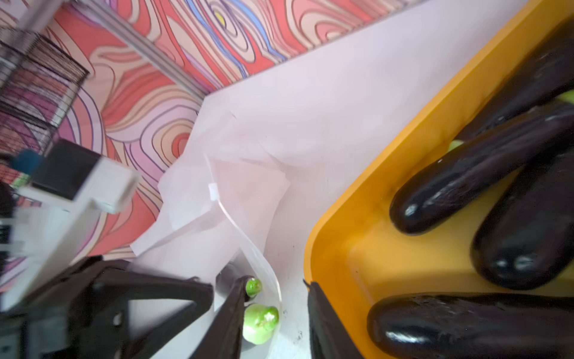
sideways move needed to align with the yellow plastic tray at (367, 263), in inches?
3.9in right

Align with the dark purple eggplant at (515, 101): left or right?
right

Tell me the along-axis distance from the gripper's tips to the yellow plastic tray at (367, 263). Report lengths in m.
approximately 0.096m

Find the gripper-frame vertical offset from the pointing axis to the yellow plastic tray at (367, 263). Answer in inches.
3.4in down

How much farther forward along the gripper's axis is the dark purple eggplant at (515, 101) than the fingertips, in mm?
approximately 117mm

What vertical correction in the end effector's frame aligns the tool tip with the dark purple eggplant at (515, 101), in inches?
2.6in up

